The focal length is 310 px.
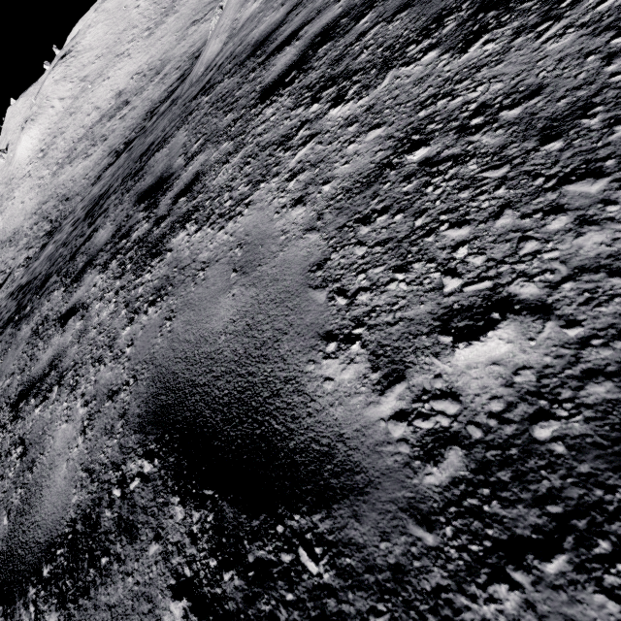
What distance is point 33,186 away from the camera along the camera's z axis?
47188mm

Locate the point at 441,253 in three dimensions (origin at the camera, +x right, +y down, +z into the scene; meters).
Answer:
(0.40, -0.17, 0.94)

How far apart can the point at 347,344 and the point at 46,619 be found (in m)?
1.67

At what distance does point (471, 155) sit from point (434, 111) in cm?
38

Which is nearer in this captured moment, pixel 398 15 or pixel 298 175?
pixel 298 175

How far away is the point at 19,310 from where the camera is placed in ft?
26.6

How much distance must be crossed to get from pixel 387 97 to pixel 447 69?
29cm

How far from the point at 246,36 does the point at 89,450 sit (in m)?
6.40

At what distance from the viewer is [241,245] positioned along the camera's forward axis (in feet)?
5.96

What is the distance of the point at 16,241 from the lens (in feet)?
119

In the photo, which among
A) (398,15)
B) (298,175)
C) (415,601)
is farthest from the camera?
(398,15)

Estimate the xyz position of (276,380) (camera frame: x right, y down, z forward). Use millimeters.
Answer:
(-123, 252, 1110)

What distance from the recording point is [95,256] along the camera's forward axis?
4574mm

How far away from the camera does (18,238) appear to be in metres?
35.9

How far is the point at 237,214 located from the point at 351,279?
4.08ft

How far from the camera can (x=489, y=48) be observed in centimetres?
125

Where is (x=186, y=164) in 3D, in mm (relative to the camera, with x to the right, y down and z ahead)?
(-1447, -1709, 3633)

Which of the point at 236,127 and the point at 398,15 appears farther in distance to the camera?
the point at 236,127

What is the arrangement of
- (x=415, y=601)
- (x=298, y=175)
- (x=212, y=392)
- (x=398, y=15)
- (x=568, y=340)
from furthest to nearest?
(x=398, y=15)
(x=298, y=175)
(x=212, y=392)
(x=568, y=340)
(x=415, y=601)

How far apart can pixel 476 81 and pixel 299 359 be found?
1.27 m

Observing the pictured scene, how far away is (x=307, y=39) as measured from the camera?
294cm

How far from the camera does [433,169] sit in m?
1.14

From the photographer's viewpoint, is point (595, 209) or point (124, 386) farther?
point (124, 386)
